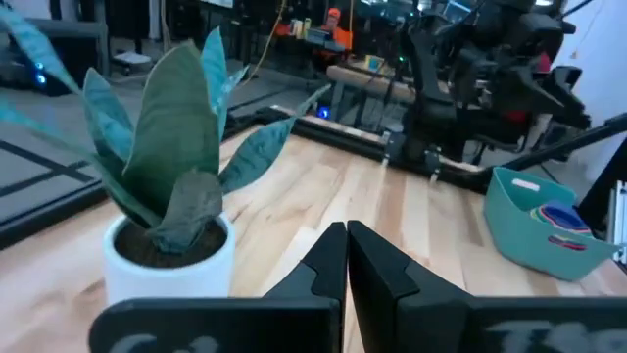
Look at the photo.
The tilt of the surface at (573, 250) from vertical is 7 deg.
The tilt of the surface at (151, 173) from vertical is 31 deg.
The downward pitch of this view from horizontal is 27 deg.
